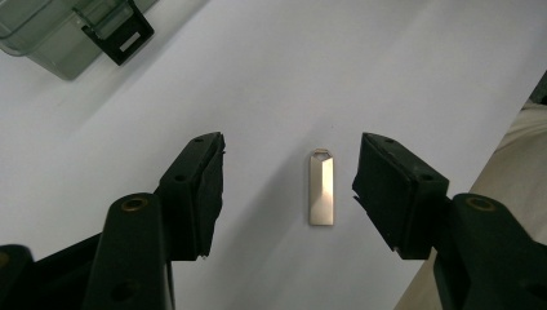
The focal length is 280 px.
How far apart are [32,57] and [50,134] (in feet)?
0.130

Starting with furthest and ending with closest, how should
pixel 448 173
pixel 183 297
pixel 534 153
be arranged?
pixel 534 153 > pixel 448 173 > pixel 183 297

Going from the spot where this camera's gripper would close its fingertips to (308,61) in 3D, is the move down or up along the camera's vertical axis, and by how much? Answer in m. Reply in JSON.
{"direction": "up", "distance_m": 0.055}

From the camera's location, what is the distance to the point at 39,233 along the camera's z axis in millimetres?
134

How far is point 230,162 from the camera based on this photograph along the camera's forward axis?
0.146 m

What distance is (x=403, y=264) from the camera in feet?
0.470

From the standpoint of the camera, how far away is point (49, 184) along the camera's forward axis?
0.455 ft

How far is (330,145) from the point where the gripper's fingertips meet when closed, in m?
0.046

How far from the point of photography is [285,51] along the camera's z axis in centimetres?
16.0

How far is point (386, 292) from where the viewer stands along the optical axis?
140mm

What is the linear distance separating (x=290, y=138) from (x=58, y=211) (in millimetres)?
122

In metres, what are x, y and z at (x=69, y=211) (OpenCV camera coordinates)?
(-0.101, 0.028, 0.137)

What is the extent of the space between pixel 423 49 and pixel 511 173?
101 mm

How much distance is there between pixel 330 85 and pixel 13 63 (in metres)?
0.171

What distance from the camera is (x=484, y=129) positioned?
0.160m

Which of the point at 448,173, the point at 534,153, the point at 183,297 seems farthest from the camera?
the point at 534,153

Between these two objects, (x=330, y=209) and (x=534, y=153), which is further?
(x=534, y=153)

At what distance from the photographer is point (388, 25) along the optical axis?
0.550ft

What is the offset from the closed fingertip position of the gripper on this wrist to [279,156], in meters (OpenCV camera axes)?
(-0.007, -0.001, 0.037)

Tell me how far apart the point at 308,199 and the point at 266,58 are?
8.2cm

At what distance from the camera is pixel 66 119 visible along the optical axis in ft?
0.475

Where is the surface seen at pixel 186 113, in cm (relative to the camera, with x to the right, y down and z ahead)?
(-4.7, -2.3, 15.0)

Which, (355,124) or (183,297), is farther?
(355,124)

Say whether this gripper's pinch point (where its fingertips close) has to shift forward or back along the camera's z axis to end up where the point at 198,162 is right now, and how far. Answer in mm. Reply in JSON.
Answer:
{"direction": "back", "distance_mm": 34}

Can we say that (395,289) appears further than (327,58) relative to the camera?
No

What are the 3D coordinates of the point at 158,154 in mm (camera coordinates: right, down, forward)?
(-60, 0, 145)

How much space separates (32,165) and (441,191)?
178 millimetres
